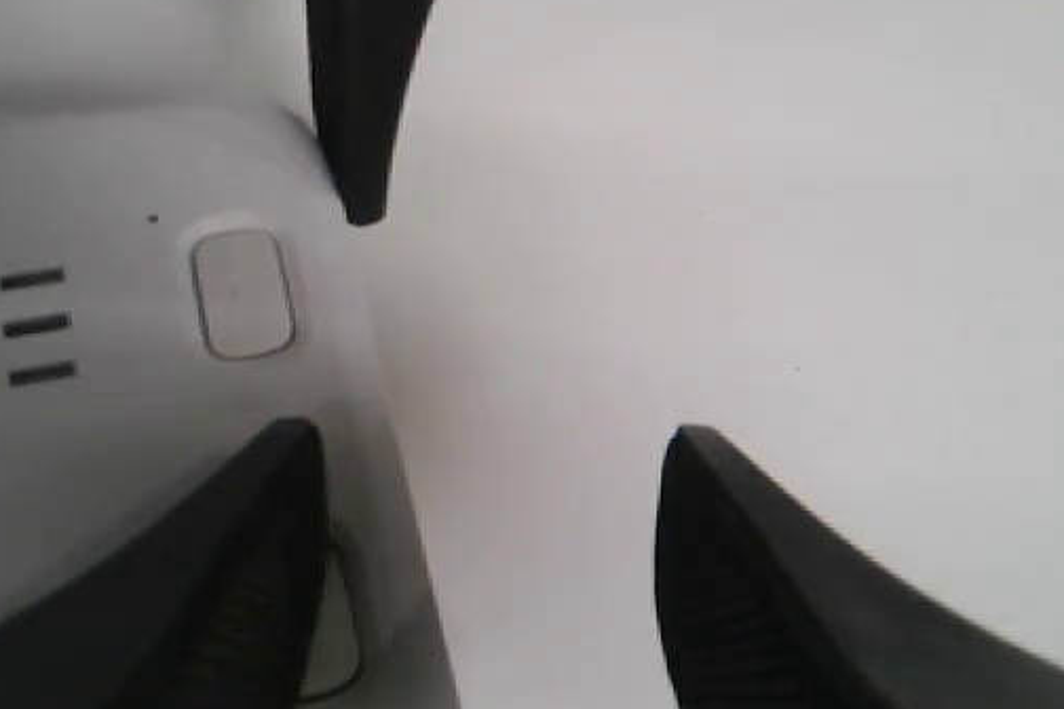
> Which edge should a side-to-side scan start from, right or left, if the end switch is meant to come after the power strip?
1) right 2) left
2)
> Pushing it toward the image centre, which direction does the end switch go: left or right?
1) right 2) left
1)
> If the camera pans right, does the power strip leave the frame earlier or later than whatever is at the centre right now?
1) earlier 2) later
1)
